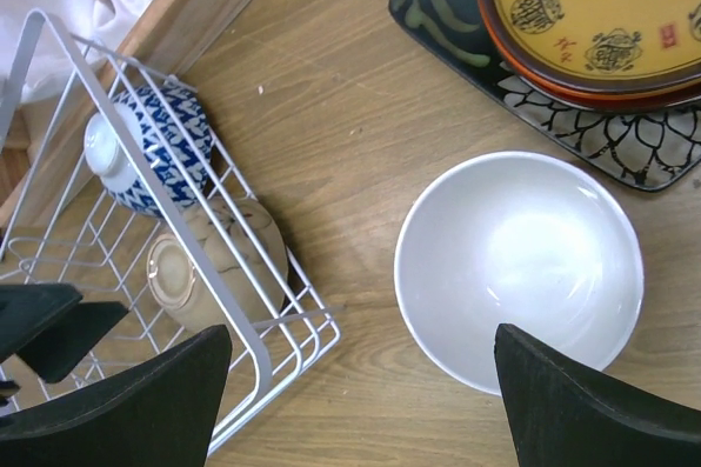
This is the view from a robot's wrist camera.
1. Distance from the jaw tips to the blue-white bowl at (x=108, y=162) along the approach axis?
~20.8 cm.
2. How much space is there between your fingertips and the yellow plate at (x=594, y=41)?
~17.4 cm.
3. Does the blue-white bowl at (x=108, y=162) lie left or right of the jaws?
Left.
